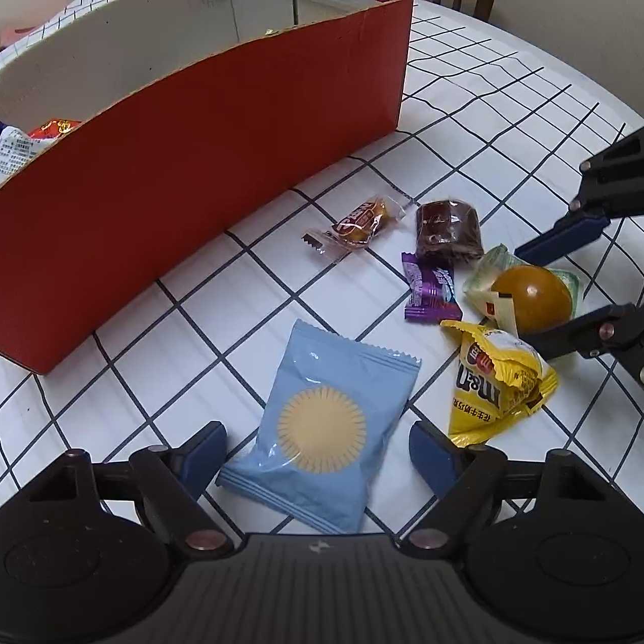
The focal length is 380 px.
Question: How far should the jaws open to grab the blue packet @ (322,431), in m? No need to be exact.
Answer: About 0.05 metres

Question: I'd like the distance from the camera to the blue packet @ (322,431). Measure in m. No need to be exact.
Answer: About 0.15 metres

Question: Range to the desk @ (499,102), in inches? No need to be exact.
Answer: About 10 inches

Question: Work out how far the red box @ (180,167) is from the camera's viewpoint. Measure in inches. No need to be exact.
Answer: About 6 inches

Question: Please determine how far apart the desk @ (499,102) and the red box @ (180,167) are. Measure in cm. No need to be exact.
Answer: About 28 centimetres

